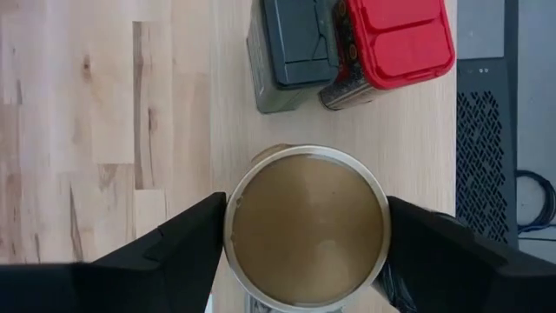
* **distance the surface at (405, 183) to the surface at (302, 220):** 16.1 cm
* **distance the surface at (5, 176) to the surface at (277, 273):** 37.4 cm
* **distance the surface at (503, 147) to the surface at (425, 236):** 65.5 cm
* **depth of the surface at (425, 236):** 8.0 cm
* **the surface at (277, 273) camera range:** 9.3 cm
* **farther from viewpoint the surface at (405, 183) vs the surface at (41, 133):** the surface at (41, 133)
